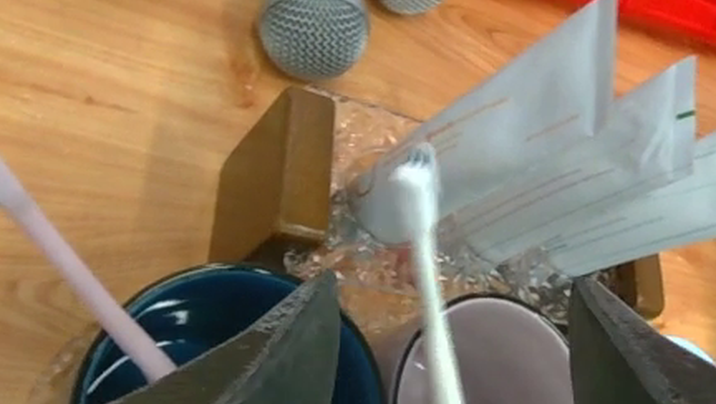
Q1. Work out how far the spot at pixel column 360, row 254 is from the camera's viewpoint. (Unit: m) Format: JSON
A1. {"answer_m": 0.27}

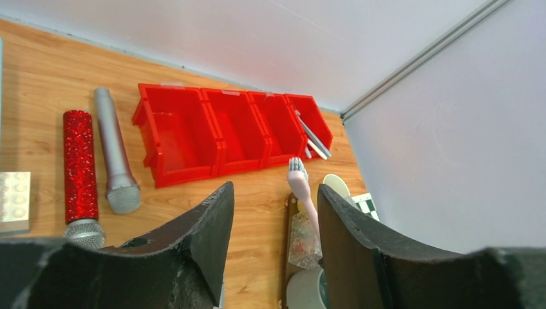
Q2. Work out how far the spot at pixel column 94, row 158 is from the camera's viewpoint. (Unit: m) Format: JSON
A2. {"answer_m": 0.43}

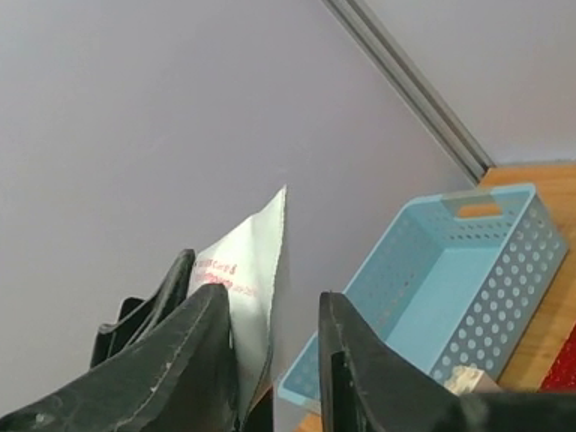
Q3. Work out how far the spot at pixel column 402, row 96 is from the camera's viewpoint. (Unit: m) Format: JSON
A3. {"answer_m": 0.89}

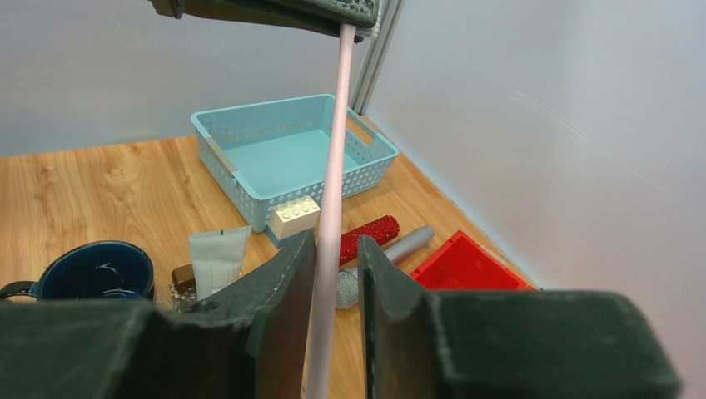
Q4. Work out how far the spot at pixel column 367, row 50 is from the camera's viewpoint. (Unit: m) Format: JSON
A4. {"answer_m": 0.80}

